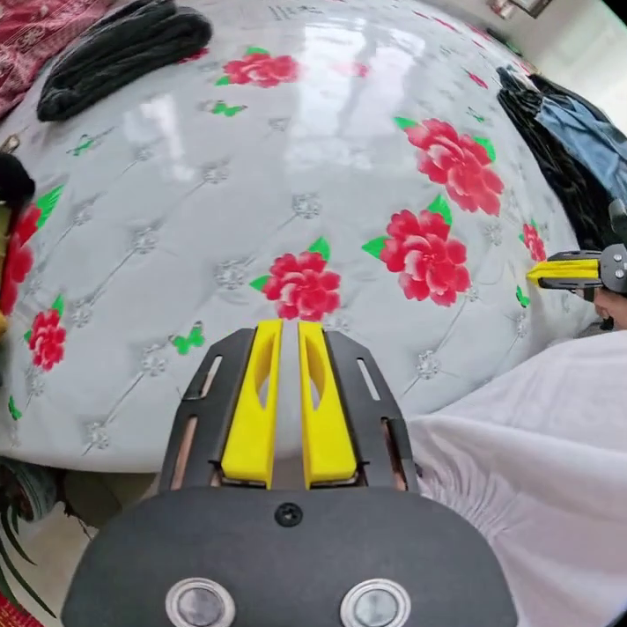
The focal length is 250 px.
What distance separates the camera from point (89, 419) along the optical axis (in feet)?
0.969

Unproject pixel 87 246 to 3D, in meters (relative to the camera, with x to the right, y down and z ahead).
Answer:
(-0.428, -0.135, 0.339)

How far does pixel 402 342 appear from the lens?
0.407m

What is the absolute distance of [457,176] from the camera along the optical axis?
1.639ft

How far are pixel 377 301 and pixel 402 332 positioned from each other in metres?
0.068

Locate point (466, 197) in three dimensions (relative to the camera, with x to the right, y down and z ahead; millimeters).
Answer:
(368, -277, 494)

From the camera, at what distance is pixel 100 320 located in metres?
0.329

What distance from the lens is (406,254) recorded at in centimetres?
43.9

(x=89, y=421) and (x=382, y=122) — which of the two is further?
(x=382, y=122)

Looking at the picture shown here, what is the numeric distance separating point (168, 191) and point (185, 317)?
24.6 centimetres

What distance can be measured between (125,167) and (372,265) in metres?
0.541

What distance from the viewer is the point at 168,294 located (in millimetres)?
358

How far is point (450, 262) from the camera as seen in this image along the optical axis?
1.491 ft

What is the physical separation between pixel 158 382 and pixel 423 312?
46.3cm

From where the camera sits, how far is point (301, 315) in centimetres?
38.4

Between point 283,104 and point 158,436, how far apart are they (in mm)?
717

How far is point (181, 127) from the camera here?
0.403 meters

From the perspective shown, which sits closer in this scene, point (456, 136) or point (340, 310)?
point (340, 310)

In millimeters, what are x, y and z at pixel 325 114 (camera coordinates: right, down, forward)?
(35, -452, 461)

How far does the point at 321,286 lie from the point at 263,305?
98 millimetres
